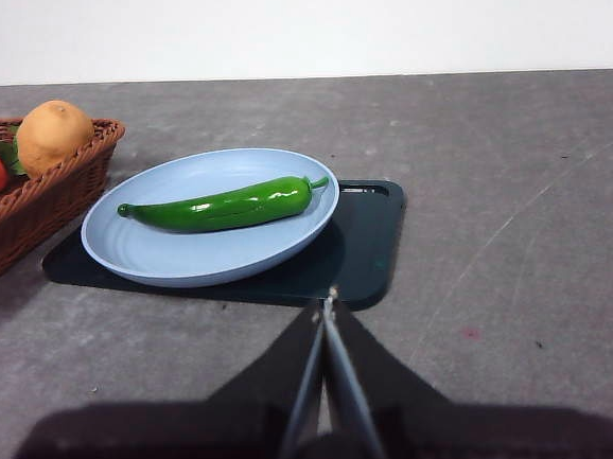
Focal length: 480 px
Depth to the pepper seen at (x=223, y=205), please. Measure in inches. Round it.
15 inches

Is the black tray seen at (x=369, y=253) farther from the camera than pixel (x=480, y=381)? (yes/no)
yes

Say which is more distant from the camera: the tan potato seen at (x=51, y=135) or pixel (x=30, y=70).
pixel (x=30, y=70)

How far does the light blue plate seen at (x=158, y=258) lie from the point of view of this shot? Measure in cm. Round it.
37 centimetres

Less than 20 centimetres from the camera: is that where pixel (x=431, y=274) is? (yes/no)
no

